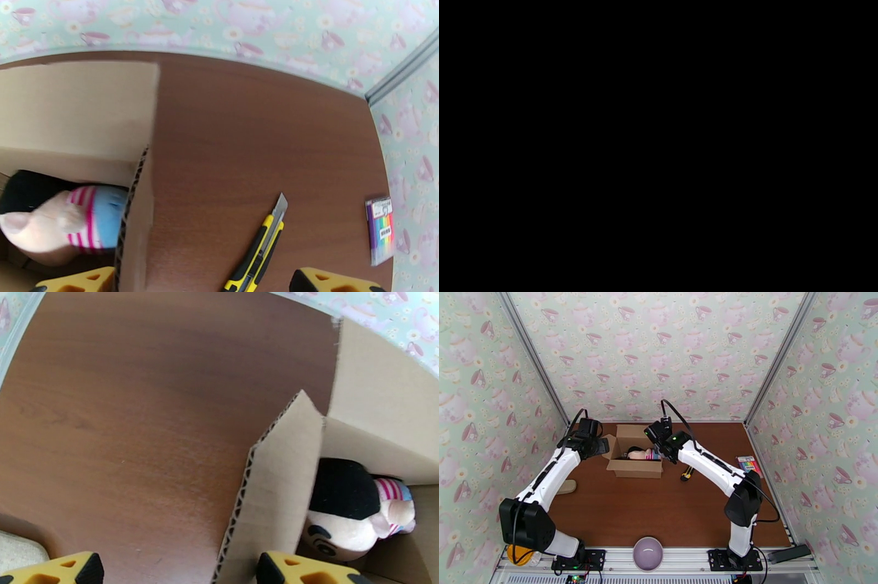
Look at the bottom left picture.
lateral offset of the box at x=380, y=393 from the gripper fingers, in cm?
right by 13.9
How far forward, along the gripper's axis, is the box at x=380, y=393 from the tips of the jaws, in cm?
8.0
